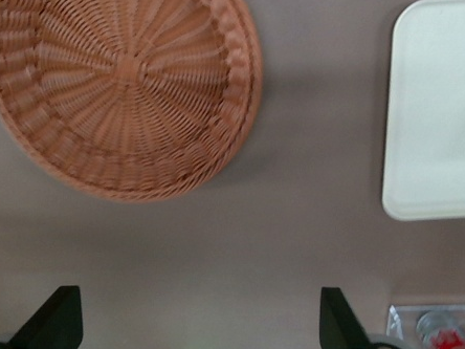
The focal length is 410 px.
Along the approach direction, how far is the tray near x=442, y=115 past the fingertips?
33.0 cm.
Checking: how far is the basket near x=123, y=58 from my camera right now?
45.4 cm.
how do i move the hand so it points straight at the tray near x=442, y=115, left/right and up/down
26.2 cm to the right, 5.4 cm up.
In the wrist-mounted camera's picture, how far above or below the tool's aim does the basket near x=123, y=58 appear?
11.9 cm up.
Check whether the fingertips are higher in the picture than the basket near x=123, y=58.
No.
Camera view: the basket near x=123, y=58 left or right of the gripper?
Left.
